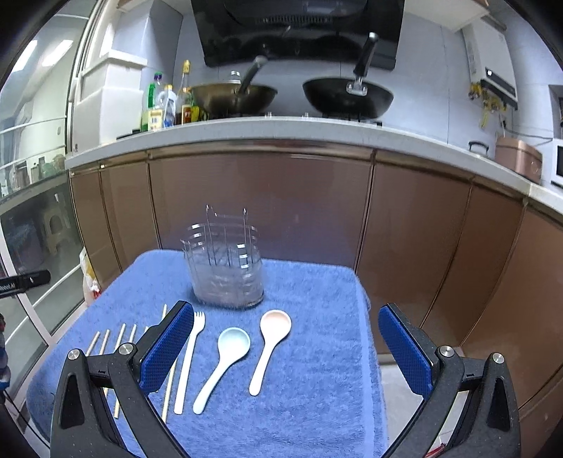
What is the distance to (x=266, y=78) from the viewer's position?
800mm

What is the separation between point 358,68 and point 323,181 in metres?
0.328

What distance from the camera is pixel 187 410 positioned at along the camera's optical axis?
7.55 inches

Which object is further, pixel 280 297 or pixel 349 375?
pixel 280 297

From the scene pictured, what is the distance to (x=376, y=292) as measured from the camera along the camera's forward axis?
1.809 feet

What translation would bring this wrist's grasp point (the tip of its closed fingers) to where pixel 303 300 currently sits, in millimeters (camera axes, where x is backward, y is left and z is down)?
(-282, -32, 81)

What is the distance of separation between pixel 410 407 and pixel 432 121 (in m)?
1.275

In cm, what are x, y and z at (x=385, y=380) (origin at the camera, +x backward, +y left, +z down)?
(-70.0, -41.4, 58.6)

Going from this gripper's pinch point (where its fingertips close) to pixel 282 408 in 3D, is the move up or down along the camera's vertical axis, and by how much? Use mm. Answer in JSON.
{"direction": "down", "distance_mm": 177}

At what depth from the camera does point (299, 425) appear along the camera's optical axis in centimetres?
19.1

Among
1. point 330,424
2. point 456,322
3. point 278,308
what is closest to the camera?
point 330,424

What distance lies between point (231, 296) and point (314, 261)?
9.37 inches

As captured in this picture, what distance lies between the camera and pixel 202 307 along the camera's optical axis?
1.232 feet

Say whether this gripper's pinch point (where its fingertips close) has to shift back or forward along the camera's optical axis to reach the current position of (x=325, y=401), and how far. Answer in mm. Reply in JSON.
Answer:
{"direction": "forward", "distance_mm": 94}

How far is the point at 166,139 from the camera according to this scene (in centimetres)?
42.8

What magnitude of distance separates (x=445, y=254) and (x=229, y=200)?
0.581 meters

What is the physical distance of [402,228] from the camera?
1.527 feet

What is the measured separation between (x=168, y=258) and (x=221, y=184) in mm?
249

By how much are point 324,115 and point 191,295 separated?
2.187ft

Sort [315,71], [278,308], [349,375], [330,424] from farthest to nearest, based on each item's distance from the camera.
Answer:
[315,71]
[278,308]
[349,375]
[330,424]

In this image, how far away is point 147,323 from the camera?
0.318m

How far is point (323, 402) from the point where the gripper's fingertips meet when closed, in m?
0.204

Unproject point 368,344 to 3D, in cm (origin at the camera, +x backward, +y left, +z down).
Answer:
(-30.8, -13.4, 17.0)

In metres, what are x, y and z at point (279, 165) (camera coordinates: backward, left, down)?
(-0.441, 0.016, -0.157)

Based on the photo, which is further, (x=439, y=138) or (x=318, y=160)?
(x=439, y=138)

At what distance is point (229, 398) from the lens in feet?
0.727
